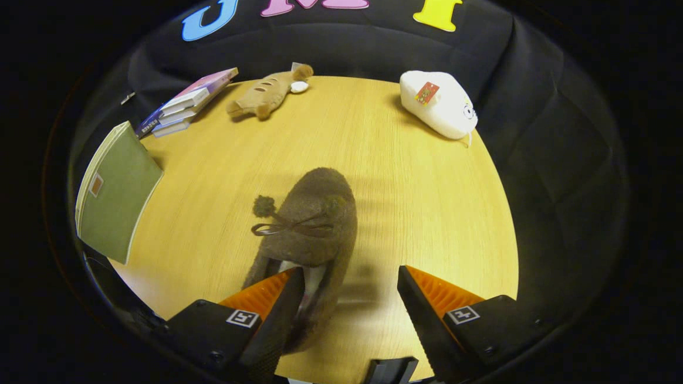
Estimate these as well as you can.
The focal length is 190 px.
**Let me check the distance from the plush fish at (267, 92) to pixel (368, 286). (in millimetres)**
approx. 453 mm

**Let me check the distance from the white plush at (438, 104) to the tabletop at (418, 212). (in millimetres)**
approx. 236 mm

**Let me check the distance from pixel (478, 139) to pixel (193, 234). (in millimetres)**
approx. 591 mm

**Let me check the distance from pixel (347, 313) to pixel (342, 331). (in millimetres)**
approx. 27 mm

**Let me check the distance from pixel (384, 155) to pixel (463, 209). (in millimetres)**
approx. 159 mm

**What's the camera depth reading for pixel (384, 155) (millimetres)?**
approx. 306 mm

